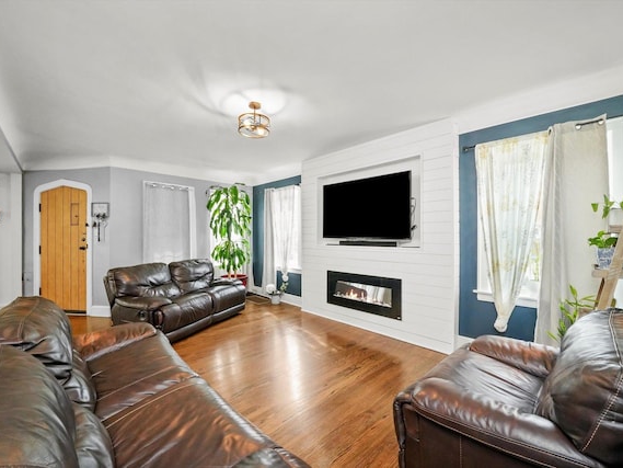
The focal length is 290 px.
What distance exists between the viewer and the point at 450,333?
3.13m

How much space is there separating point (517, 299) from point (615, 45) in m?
2.11

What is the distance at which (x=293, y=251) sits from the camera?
548cm

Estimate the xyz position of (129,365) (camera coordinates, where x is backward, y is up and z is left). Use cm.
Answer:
(-171, -77, 107)

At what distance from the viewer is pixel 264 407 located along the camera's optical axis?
2.16 meters

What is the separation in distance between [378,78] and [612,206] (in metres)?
2.08

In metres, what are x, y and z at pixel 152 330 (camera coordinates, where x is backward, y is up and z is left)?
(-2.22, -0.73, 1.21)

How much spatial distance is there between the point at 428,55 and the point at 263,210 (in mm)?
4547

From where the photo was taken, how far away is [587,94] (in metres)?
2.47

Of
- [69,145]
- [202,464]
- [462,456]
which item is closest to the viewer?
[202,464]

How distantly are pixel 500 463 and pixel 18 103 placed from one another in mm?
4462

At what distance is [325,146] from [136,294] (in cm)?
321

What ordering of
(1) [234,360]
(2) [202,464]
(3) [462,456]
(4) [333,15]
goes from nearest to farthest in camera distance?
(2) [202,464], (3) [462,456], (4) [333,15], (1) [234,360]

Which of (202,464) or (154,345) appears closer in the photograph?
(202,464)

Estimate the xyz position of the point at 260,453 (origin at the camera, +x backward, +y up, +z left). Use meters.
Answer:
(-0.97, -0.72, 0.17)

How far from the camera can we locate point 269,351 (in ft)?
10.5

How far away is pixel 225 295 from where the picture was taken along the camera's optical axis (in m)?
4.26

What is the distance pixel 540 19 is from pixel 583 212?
1.58 meters

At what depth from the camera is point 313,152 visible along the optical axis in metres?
4.54

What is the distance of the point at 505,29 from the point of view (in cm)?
185

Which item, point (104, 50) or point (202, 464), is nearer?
point (202, 464)

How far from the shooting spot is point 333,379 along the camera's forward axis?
257 cm
